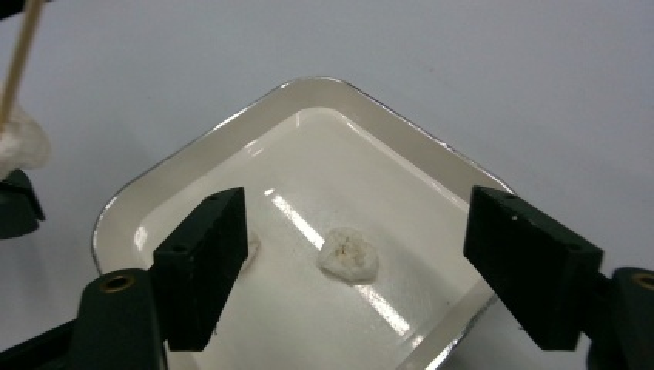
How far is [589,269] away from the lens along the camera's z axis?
0.062m

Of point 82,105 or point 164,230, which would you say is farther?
point 82,105

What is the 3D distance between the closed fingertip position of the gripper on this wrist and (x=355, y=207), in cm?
4.8

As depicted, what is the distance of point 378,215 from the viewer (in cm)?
15.6

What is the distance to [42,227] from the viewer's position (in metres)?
0.184

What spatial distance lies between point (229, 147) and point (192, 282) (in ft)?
0.440

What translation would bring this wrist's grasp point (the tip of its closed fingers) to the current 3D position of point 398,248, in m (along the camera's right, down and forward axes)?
(0.022, 0.021, 0.032)

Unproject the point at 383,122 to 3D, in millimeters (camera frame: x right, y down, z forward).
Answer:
(29, -32, 174)

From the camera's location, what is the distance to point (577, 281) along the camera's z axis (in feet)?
0.207

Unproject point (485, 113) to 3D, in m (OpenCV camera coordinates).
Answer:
(0.088, -0.040, 0.185)

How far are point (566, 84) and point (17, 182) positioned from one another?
0.863 ft

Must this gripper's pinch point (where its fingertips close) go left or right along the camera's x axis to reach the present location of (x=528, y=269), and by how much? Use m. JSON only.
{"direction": "right", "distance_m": 0.035}

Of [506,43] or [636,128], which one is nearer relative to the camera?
[636,128]

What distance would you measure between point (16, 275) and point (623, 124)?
316mm

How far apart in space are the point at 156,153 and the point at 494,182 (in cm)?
18.7

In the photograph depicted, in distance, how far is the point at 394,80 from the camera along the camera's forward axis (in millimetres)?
211

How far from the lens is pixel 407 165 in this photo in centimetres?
16.9

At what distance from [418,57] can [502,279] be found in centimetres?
17.6

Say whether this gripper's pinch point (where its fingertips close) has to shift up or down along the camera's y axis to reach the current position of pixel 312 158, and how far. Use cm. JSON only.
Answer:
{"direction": "up", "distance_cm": 2.1}

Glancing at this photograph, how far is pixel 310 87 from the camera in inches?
7.67

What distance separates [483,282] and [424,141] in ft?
0.220

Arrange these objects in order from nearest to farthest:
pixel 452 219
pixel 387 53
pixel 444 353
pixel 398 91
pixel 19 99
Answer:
pixel 444 353, pixel 452 219, pixel 398 91, pixel 387 53, pixel 19 99

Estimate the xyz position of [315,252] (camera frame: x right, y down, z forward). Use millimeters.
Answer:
(-5, 30, 149)

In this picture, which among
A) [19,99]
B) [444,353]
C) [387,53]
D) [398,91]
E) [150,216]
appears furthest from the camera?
[19,99]

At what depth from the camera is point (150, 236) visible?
0.168 meters

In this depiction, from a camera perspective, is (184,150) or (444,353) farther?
(184,150)

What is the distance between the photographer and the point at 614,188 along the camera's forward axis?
5.85 inches
